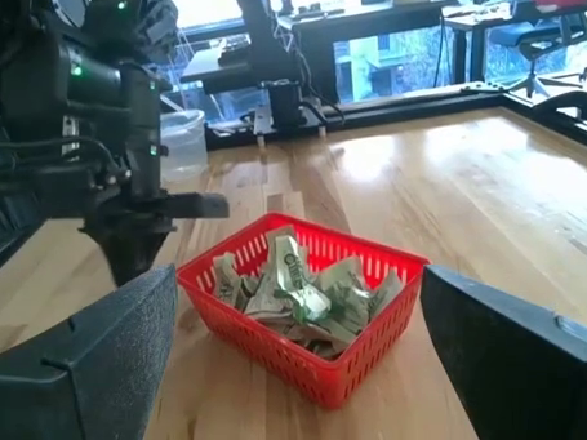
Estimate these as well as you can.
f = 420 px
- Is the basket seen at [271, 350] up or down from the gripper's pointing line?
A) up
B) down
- B)
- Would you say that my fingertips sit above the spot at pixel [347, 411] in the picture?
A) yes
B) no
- A)
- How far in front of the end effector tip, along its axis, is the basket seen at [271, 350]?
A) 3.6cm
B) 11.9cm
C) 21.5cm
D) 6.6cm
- B)
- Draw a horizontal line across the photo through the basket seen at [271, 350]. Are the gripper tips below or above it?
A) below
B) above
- B)
